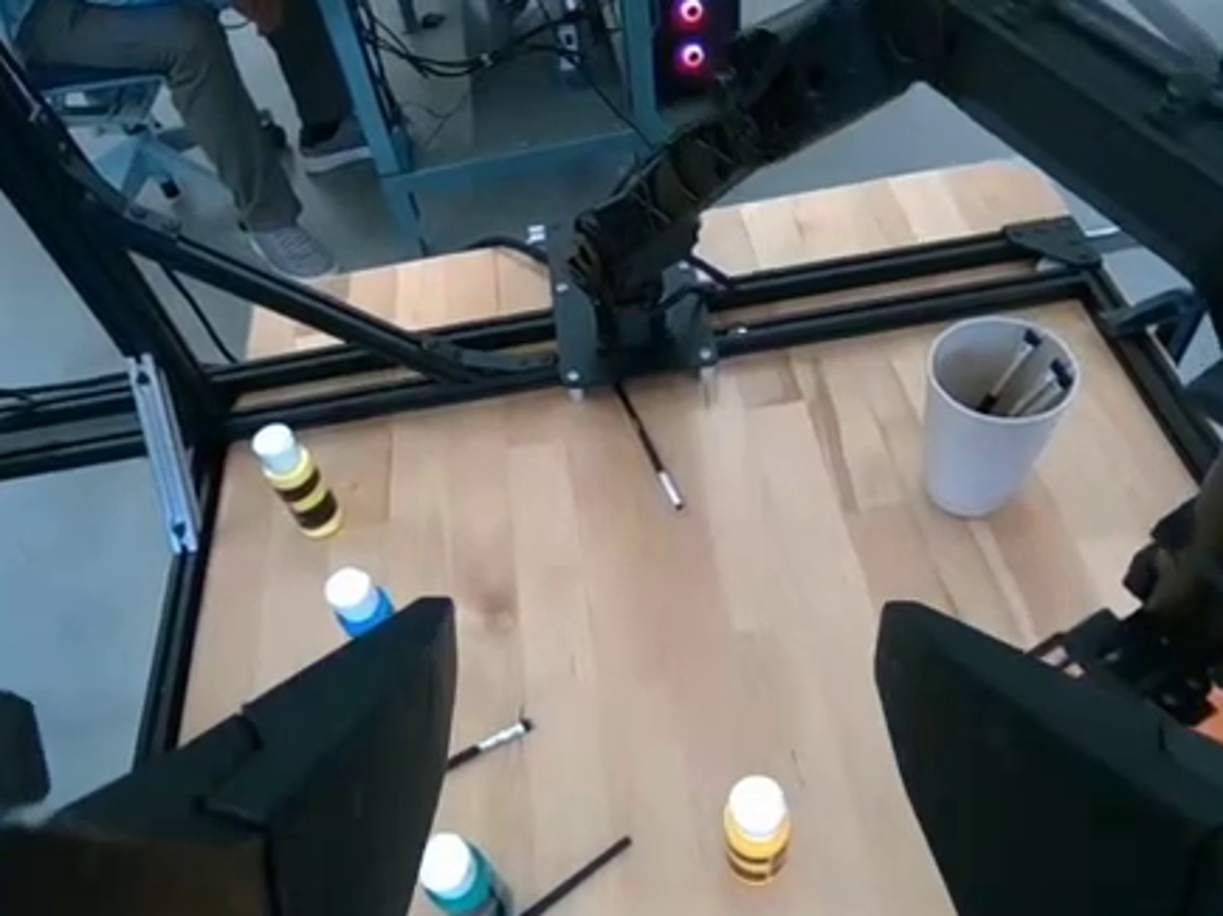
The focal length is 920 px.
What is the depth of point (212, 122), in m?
1.892
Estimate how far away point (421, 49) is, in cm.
243.5
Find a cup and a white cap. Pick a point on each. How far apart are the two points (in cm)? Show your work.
Cup: at (984, 446), depth ≈ 55.7 cm
White cap: at (753, 801), depth ≈ 44.2 cm
Gap across the image ≈ 23.9 cm
Depth gap = 55.7 - 44.2 = 11.5 cm
Total distance = √(gap across the image² + depth gap²) = √(23.9² + 11.5²) = 26.5 cm
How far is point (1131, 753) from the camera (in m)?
0.068
